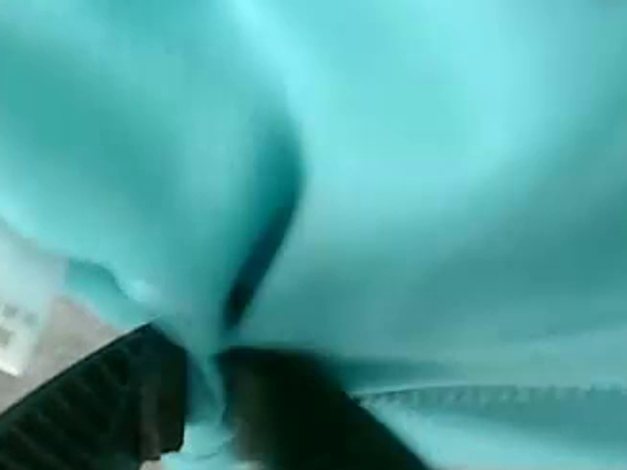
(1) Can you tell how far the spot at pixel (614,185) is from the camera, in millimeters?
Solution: Maybe 81 mm.
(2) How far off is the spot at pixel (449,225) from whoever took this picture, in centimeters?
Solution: About 9 cm.
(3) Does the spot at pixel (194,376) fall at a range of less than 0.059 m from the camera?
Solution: no
